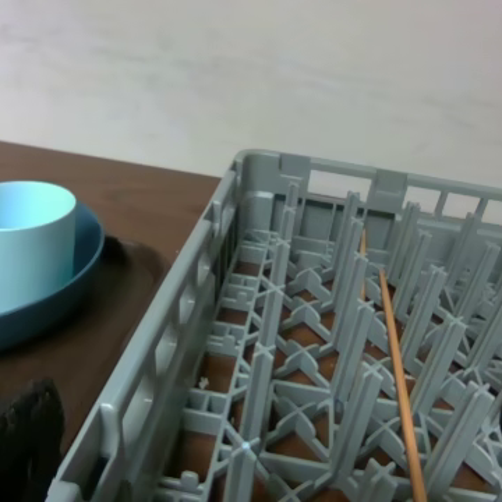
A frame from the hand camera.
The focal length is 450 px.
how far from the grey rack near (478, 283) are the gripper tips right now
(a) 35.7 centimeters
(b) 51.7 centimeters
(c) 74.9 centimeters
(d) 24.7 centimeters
a
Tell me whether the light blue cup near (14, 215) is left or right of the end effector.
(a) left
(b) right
a
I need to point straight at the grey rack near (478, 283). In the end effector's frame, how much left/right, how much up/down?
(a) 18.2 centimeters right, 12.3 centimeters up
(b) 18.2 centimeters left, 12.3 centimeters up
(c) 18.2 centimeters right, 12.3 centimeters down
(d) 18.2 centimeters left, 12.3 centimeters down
c
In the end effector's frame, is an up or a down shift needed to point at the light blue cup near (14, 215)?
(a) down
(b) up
a
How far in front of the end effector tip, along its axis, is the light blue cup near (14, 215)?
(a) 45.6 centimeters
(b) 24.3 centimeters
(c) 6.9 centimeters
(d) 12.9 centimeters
b
